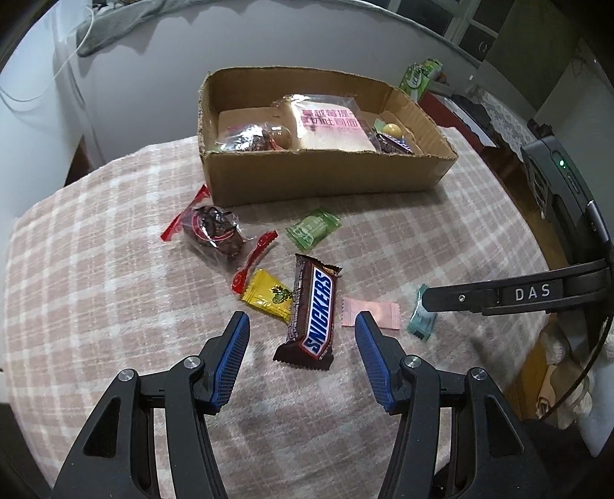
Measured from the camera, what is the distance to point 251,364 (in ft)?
0.479

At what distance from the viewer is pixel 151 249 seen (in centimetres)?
16.7

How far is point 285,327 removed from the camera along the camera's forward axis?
16.2cm

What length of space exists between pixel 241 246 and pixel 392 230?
5.64 inches

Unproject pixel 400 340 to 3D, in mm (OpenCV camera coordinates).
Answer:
(79, 69, 170)

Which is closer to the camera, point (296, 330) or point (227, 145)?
point (296, 330)

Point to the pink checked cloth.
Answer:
[96,268]

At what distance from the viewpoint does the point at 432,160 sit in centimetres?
19.1

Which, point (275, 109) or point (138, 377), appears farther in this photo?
point (275, 109)

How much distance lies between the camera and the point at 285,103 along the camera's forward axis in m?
0.226

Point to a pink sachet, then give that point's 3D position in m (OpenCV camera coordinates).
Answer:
(383, 314), at (0.064, 0.047, 0.175)

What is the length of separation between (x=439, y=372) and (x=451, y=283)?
173 mm

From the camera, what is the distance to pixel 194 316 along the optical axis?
15.4cm

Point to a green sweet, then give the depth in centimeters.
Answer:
(313, 228), 19.7 centimeters

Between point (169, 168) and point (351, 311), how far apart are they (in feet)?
0.726

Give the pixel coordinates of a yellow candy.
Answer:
(269,296)

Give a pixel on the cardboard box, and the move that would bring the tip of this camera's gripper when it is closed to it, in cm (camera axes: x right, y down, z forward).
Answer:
[326, 176], offset (2.0, -10.0, 5.7)

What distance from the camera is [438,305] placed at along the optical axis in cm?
15.4

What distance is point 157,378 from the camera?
0.066m

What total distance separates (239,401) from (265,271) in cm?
9.8

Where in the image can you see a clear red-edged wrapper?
[215,233]

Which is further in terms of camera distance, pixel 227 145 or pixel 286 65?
pixel 286 65

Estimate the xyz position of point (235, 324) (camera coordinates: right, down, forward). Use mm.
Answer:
(-32, 33, 105)
